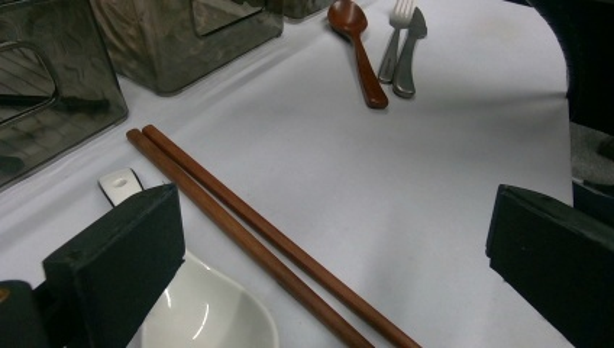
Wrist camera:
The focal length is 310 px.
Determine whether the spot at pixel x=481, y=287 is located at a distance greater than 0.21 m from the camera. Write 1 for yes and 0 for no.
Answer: 0
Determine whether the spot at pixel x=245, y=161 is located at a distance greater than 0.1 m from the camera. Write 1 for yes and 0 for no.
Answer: 1
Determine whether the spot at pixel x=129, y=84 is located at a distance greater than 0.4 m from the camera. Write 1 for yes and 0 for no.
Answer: 0
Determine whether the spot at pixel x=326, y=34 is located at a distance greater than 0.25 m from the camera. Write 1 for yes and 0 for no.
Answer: 1
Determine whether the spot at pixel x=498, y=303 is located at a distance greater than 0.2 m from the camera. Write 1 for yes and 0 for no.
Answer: 0
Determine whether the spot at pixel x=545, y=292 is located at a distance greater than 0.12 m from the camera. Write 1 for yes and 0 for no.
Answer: 0
